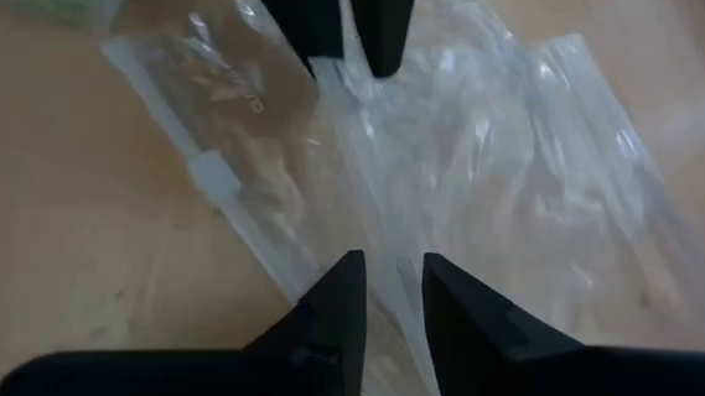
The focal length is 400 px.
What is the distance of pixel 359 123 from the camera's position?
0.142 metres

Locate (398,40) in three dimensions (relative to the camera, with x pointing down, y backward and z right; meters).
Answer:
(-0.045, -0.114, 0.013)

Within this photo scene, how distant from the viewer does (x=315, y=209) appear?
126mm

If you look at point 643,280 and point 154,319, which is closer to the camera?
point 154,319

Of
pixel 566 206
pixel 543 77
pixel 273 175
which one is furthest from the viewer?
pixel 543 77

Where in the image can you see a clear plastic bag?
[509,162]

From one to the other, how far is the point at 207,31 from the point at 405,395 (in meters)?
0.131

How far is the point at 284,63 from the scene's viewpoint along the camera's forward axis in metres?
0.140

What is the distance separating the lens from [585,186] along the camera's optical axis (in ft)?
0.555

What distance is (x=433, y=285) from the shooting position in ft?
0.291

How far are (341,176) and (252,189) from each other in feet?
0.096

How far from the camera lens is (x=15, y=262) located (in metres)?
0.096

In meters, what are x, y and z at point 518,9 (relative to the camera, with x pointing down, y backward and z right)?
(-0.091, -0.195, 0.080)

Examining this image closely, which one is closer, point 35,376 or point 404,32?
point 35,376

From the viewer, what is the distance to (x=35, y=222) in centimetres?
10.0

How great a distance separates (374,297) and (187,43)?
0.101m

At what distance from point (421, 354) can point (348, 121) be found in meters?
0.080

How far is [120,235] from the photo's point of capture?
106 mm
